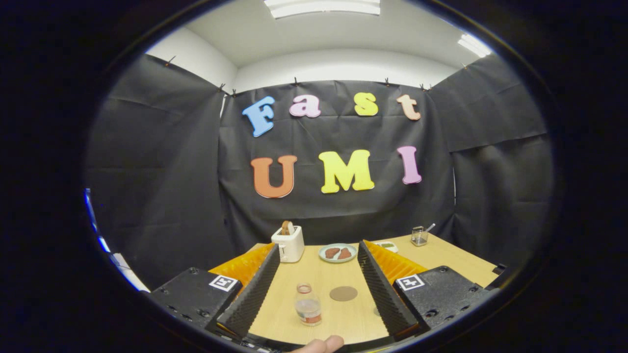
Q: Relative to the camera, is point (390, 83) nearer than point (383, 241)? Yes or no?
A: no
Q: Quick one: depth of point (234, 86)? Reply in plain English.
A: That's 117.2 centimetres.
Q: If you measured straight from point (390, 83) to point (391, 132) with a ruler, what would you get? Reply in plain English.
A: I'd say 65.8 centimetres.
Q: How far from the camera would you say point (190, 195) is? Reply in plain English.
A: Roughly 75.0 centimetres from the viewpoint.
Q: Distance of point (391, 132) from the lens? Reply in plain English.
A: 103.6 centimetres from the camera.
Q: If I'm looking through this camera, how far away is point (416, 141)? Reply in plain English.
A: That's 100.9 centimetres.
Q: Is the gap between the camera and point (234, 188) smaller than 140 centimetres? Yes or no?
A: yes
